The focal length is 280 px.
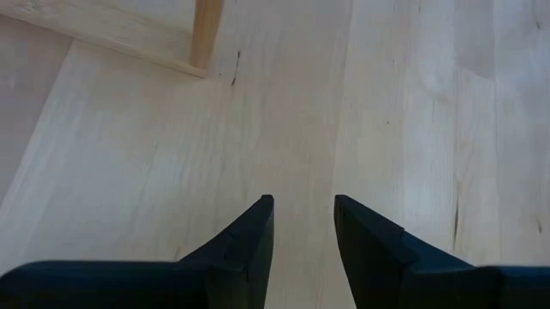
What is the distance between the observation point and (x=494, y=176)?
209 mm

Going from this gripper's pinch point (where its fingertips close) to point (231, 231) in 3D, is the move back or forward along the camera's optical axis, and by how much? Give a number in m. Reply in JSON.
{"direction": "back", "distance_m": 0.037}

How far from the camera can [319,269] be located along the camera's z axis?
0.15m

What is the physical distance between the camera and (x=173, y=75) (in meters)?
0.14

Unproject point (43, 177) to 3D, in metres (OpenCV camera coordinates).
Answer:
(-0.096, 0.008, 0.113)

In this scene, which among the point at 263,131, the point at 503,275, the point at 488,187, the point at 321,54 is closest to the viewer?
the point at 503,275

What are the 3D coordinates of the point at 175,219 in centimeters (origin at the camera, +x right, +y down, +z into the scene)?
(-4.7, 2.9, 12.8)

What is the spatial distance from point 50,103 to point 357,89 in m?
0.16

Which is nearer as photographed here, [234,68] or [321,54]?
[234,68]

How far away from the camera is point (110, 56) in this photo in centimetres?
13.1

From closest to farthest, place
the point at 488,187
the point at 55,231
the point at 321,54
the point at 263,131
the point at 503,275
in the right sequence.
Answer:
the point at 503,275 < the point at 55,231 < the point at 263,131 < the point at 321,54 < the point at 488,187

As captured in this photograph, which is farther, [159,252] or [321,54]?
[321,54]

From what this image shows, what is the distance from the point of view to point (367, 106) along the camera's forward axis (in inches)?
7.05

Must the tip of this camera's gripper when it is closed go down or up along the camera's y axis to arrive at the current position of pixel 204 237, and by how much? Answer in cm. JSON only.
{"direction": "down", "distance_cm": 1.9}

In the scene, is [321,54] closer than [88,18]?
No

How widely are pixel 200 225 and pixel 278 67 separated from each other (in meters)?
0.10

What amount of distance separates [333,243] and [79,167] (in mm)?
128

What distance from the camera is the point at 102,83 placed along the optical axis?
0.418 ft

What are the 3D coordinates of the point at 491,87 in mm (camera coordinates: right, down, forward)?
(178, -58, 229)

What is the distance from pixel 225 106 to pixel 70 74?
7.0 centimetres

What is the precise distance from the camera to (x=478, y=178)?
0.20m

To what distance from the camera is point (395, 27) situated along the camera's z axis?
20.2 cm

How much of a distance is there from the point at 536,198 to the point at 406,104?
14.3 cm

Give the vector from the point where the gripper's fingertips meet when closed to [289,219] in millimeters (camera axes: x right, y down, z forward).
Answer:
(-4, 14, 37)

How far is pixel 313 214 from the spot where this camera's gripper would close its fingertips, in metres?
0.04

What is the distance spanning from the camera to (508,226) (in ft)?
0.67

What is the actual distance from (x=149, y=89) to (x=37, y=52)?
0.154 ft
